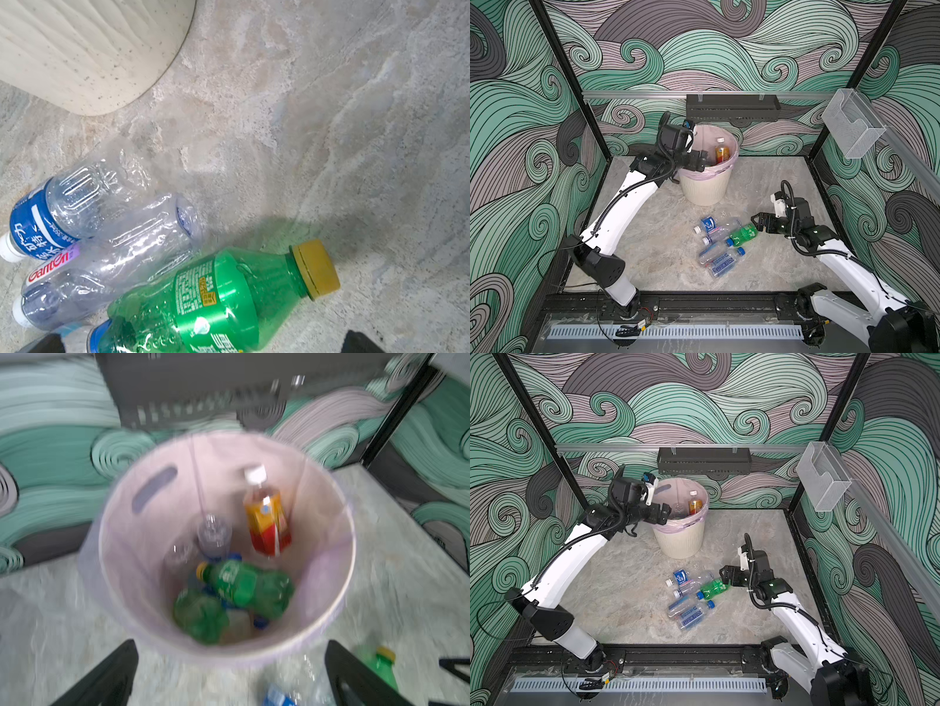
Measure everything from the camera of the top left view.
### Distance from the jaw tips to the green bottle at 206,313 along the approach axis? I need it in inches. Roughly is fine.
2 in

